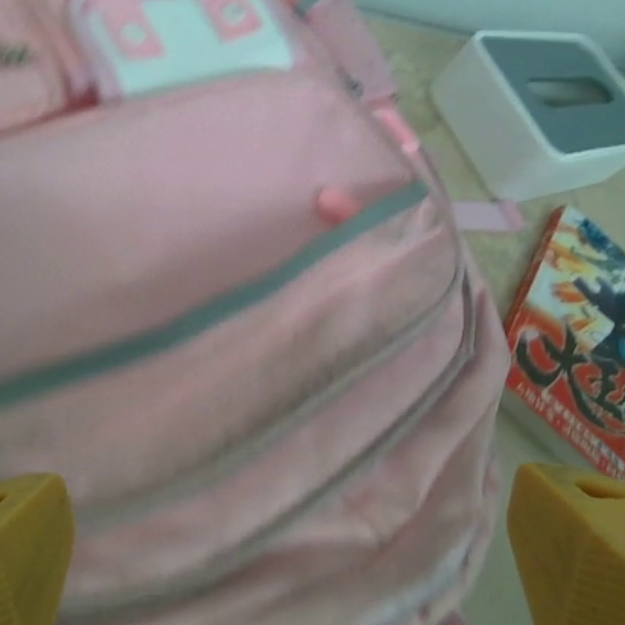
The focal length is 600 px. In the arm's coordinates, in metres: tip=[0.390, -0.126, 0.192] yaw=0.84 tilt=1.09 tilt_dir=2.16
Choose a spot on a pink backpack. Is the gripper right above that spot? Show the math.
Pink backpack: at (131, 247)
Where the gripper would land: (132, 577)
Error right in the image ≈ -0.018 m
Error up in the image ≈ 0.113 m
Image right, in the arm's axes = (cos(yaw), sin(yaw)) = (cos(0.84), sin(0.84)) = (0.667, 0.745)
Image up, in the arm's axes = (-sin(yaw), cos(yaw)) = (-0.745, 0.667)
Move = error right × image right + error up × image up = -0.018 × (0.667, 0.745) + 0.113 × (-0.745, 0.667) = (-0.096, 0.062) m
Goal = tip + move = (0.390, -0.126) + (-0.096, 0.062) = (0.294, -0.064) m
Length of the move = √((-0.096)² + 0.062²) = 0.114 m
Lined up (within 0.02 m)? 0.114 ≥ 0.02, so no
